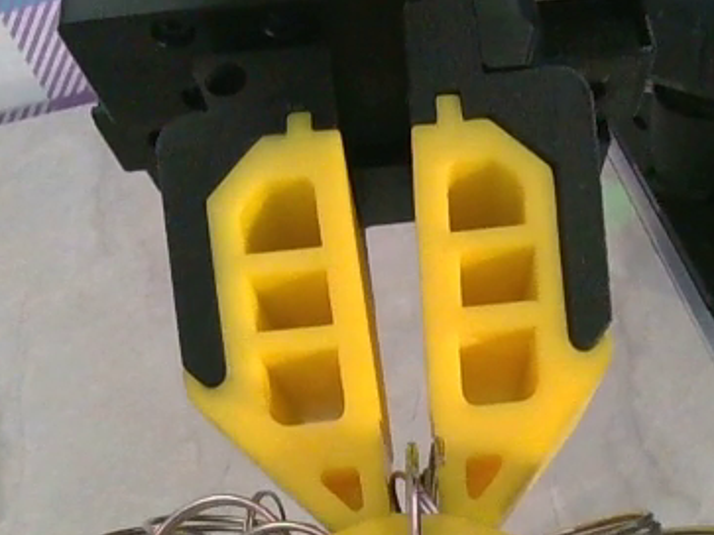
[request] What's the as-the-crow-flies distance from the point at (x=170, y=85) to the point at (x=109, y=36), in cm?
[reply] That's roughly 1.2 cm.
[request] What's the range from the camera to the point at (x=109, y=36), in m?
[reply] About 0.118 m.
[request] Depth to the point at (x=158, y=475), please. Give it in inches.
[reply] Approximately 15.6 in.
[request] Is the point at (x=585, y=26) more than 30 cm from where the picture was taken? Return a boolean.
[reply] false
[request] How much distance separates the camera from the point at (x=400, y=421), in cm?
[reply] About 38.0 cm.
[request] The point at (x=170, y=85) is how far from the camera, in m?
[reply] 0.127 m from the camera.
